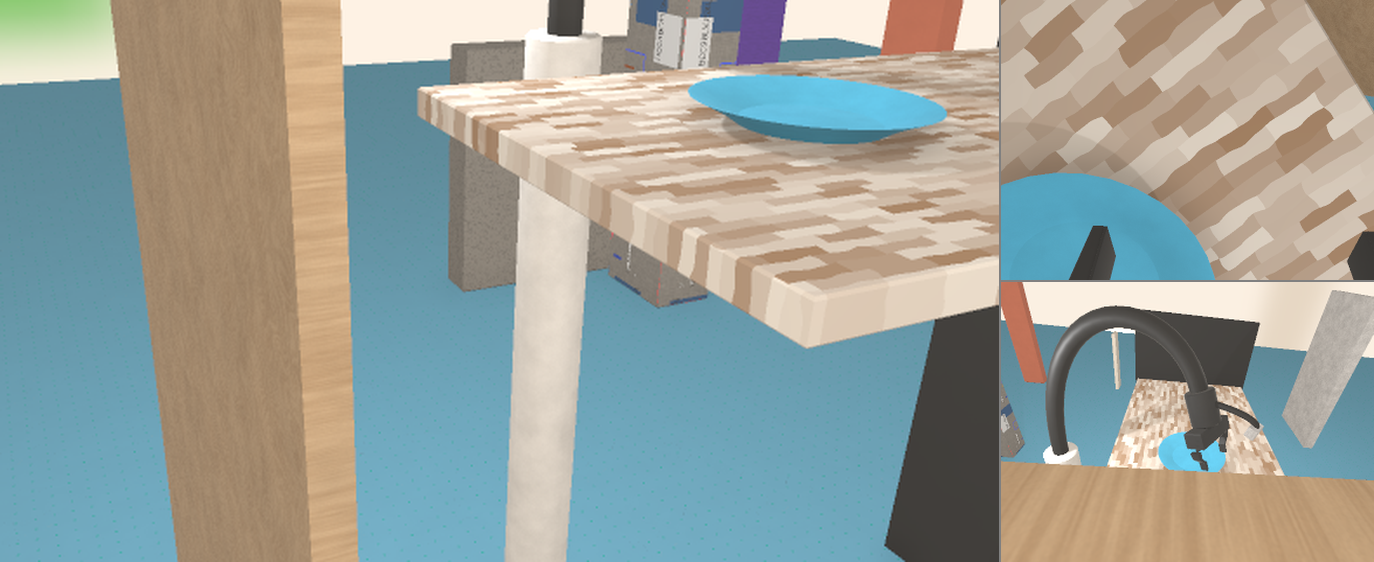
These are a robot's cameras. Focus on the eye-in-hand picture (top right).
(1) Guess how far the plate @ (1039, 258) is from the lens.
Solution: 258mm.
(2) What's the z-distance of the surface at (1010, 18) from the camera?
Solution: 224mm.
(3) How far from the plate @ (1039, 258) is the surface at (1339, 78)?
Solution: 264mm.
